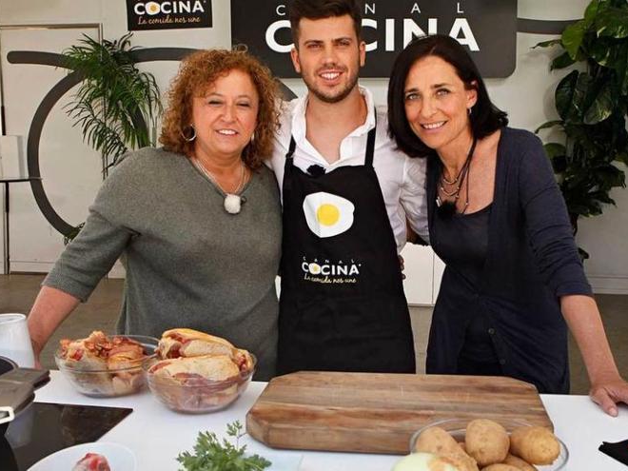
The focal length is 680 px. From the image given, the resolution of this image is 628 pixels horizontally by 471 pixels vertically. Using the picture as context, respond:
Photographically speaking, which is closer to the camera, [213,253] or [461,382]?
[461,382]

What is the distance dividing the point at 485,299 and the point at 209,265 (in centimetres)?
76

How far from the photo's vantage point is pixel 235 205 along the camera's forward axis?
72.2 inches

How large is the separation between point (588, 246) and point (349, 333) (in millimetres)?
4718

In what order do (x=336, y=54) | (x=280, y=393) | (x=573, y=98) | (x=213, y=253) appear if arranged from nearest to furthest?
1. (x=280, y=393)
2. (x=213, y=253)
3. (x=336, y=54)
4. (x=573, y=98)

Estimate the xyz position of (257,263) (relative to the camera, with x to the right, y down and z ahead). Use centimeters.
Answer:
(-15, 8, 185)

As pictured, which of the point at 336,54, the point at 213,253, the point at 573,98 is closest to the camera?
the point at 213,253

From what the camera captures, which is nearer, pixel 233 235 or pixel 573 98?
pixel 233 235

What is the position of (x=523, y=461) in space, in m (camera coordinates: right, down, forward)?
(0.29, 0.31, 0.95)

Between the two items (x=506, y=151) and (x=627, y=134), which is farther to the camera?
(x=627, y=134)

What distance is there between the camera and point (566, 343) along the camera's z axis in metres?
1.92

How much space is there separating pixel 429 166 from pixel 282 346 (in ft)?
2.29

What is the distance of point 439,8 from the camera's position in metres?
5.88

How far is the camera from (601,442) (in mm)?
1179

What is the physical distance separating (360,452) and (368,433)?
0.13 feet

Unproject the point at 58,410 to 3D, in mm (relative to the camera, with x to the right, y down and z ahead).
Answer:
(-495, 339, 1305)

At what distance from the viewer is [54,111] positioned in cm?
671

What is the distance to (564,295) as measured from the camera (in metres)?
1.59

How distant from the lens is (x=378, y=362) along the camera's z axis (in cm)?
207

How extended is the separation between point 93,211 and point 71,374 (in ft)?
1.73

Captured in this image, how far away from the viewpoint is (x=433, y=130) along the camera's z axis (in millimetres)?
1912

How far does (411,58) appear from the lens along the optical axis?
194cm

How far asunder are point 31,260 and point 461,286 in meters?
5.99
